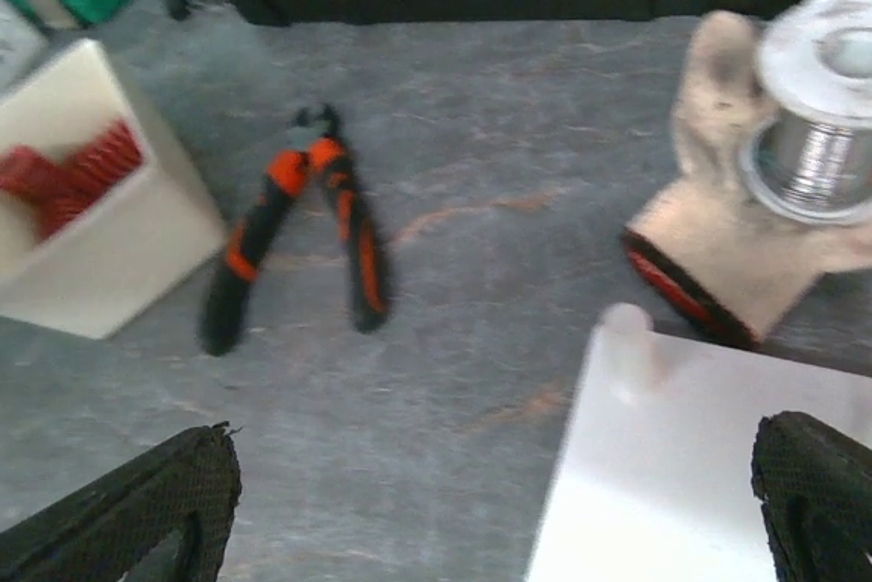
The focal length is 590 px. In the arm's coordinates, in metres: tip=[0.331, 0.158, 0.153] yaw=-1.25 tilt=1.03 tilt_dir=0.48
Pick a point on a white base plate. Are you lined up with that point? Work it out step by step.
White base plate: at (650, 525)
Going straight down, the gripper lands at: (577, 529)
Gap right in the image ≈ 0.025 m
Gap up in the image ≈ 0.001 m
Image right, in the arm's axes = (cos(yaw), sin(yaw)) = (cos(-1.25), sin(-1.25)) = (0.315, -0.949)
Image up, in the arm's axes = (-sin(yaw), cos(yaw)) = (0.949, 0.315)
Move = gap right · image right + gap up · image up = 0.025 · (0.315, -0.949) + 0.001 · (0.949, 0.315) = (0.009, -0.023) m
Goal = tip + move = (0.331, 0.158) + (0.009, -0.023) = (0.340, 0.135) m
Length of the move = √(0.009² + (-0.023)²) = 0.025 m
Lined up (within 0.02 m)? 0.025 ≥ 0.02, so no
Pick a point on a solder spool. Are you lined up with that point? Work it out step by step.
Solder spool: at (857, 67)
Going straight down, the gripper lands at: (577, 529)
Gap right in the image ≈ 0.113 m
Gap up in the image ≈ 0.135 m
Image right, in the arm's axes = (cos(yaw), sin(yaw)) = (cos(-1.25), sin(-1.25)) = (0.315, -0.949)
Image up, in the arm's axes = (-sin(yaw), cos(yaw)) = (0.949, 0.315)
Move = gap right · image right + gap up · image up = 0.113 · (0.315, -0.949) + 0.135 · (0.949, 0.315) = (0.164, -0.065) m
Goal = tip + move = (0.331, 0.158) + (0.164, -0.065) = (0.495, 0.093) m
Length of the move = √(0.164² + (-0.065)²) = 0.176 m
Lined up (within 0.02 m)? 0.176 ≥ 0.02, so no
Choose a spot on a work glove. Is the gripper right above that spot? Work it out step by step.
Work glove: at (725, 259)
Going straight down, the gripper lands at: (577, 529)
Gap right in the image ≈ 0.066 m
Gap up in the image ≈ 0.095 m
Image right, in the arm's axes = (cos(yaw), sin(yaw)) = (cos(-1.25), sin(-1.25)) = (0.315, -0.949)
Image up, in the arm's axes = (-sin(yaw), cos(yaw)) = (0.949, 0.315)
Move = gap right · image right + gap up · image up = 0.066 · (0.315, -0.949) + 0.095 · (0.949, 0.315) = (0.111, -0.033) m
Goal = tip + move = (0.331, 0.158) + (0.111, -0.033) = (0.442, 0.125) m
Length of the move = √(0.111² + (-0.033)²) = 0.116 m
Lined up (within 0.02 m)? 0.116 ≥ 0.02, so no
